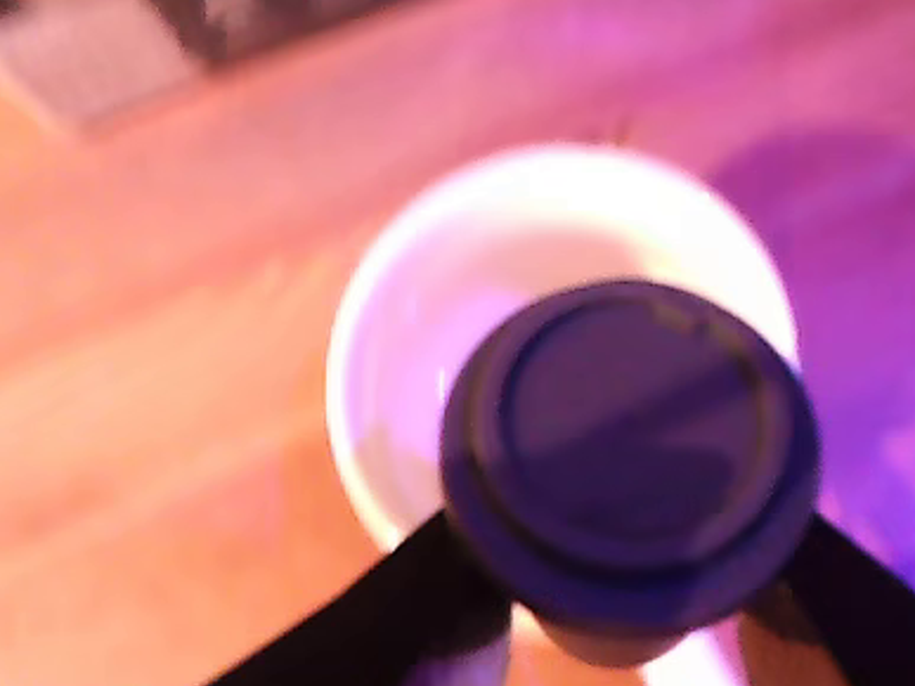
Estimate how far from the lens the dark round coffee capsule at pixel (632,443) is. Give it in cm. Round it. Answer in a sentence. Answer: The distance between the lens and the dark round coffee capsule at pixel (632,443) is 9 centimetres.
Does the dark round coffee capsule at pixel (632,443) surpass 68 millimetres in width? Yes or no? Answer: No.
